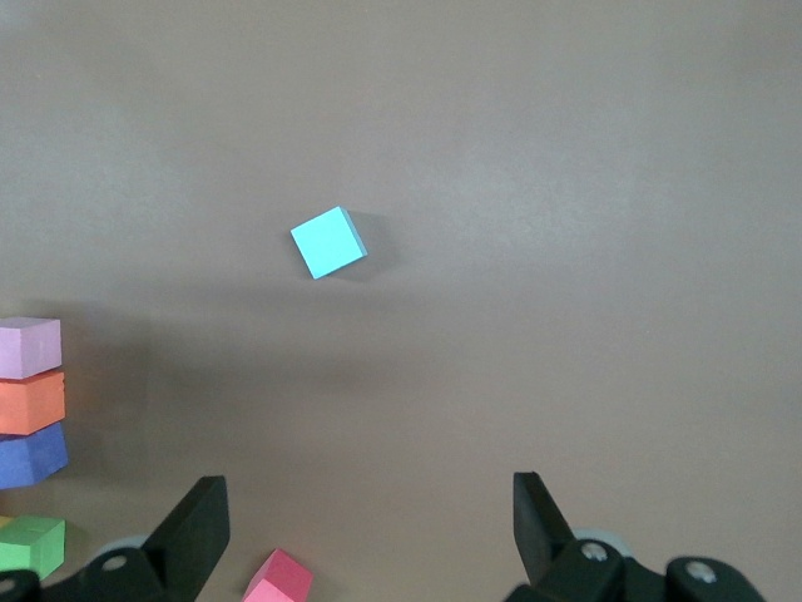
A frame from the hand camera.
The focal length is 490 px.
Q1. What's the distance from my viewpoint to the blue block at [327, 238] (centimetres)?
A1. Approx. 51.6 cm

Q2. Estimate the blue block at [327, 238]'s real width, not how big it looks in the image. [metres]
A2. Approx. 0.063 m

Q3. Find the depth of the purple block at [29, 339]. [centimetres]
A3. Approx. 56.2 cm

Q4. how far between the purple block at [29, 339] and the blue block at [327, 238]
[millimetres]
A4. Approx. 377 mm

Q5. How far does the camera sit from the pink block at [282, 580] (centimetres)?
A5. Approx. 59.3 cm

